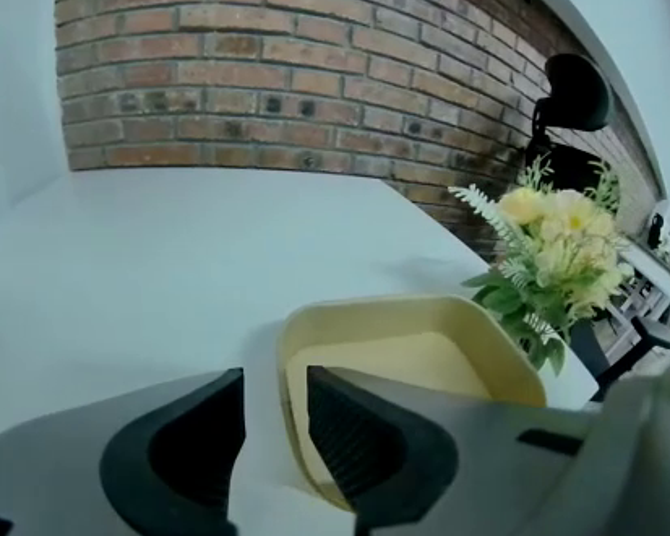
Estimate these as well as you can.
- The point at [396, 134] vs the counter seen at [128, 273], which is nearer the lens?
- Looks like the counter seen at [128, 273].
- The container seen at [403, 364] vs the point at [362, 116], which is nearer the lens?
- Looks like the container seen at [403, 364].
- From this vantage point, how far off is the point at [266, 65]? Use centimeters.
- 40.0 cm from the camera.
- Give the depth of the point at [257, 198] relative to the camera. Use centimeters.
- I'd say 38.7 cm.
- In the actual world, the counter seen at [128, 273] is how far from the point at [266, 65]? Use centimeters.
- Roughly 48.5 cm in a straight line.
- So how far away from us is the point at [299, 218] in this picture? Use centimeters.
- 35.9 cm or so.
